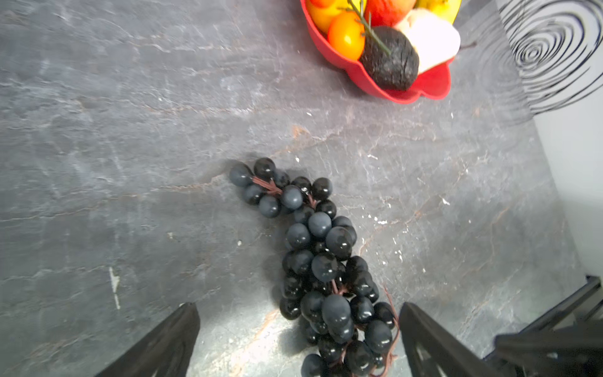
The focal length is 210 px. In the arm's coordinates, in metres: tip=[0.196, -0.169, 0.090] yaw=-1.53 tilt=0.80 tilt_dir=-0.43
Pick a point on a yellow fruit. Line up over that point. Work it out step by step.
Yellow fruit: at (323, 14)
Going straight down, the gripper lands at: (252, 283)
Error right in the image: about 0.048 m
Error up in the image: about 0.230 m
Image right, in the arm's axes = (cos(yaw), sin(yaw)) = (cos(-1.53), sin(-1.53)) = (0.041, -0.999)
Image up, in the arm's axes = (-sin(yaw), cos(yaw)) = (0.999, 0.041)
Move = error right * image right + error up * image up = 0.048 * (0.041, -0.999) + 0.230 * (0.999, 0.041) = (0.232, -0.039) m
Target = tip + move = (0.196, -0.169) + (0.232, -0.039) = (0.428, -0.208) m
Length of the move = sqrt(0.232^2 + (-0.039)^2) = 0.235 m
Lined up already (within 0.02 m)? 0.235 >= 0.02, so no
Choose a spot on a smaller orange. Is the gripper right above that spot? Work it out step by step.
Smaller orange: at (346, 29)
Going straight down, the gripper lands at: (252, 283)
Error right in the image: about 0.067 m
Error up in the image: about 0.212 m
Image right, in the arm's axes = (cos(yaw), sin(yaw)) = (cos(-1.53), sin(-1.53)) = (0.041, -0.999)
Image up, in the arm's axes = (-sin(yaw), cos(yaw)) = (0.999, 0.041)
Move = error right * image right + error up * image up = 0.067 * (0.041, -0.999) + 0.212 * (0.999, 0.041) = (0.215, -0.058) m
Target = tip + move = (0.196, -0.169) + (0.215, -0.058) = (0.411, -0.227) m
Length of the move = sqrt(0.215^2 + (-0.058)^2) = 0.223 m
Lined up (within 0.02 m)? 0.223 >= 0.02, so no
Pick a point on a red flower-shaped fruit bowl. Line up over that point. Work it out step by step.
Red flower-shaped fruit bowl: at (432, 83)
Going straight down, the gripper lands at: (252, 283)
Error right in the image: about 0.213 m
Error up in the image: about 0.215 m
Image right, in the arm's axes = (cos(yaw), sin(yaw)) = (cos(-1.53), sin(-1.53)) = (0.041, -0.999)
Image up, in the arm's axes = (-sin(yaw), cos(yaw)) = (0.999, 0.041)
Move = error right * image right + error up * image up = 0.213 * (0.041, -0.999) + 0.215 * (0.999, 0.041) = (0.224, -0.204) m
Target = tip + move = (0.196, -0.169) + (0.224, -0.204) = (0.420, -0.373) m
Length of the move = sqrt(0.224^2 + (-0.204)^2) = 0.303 m
Lined up already (within 0.02 m)? 0.303 >= 0.02, so no
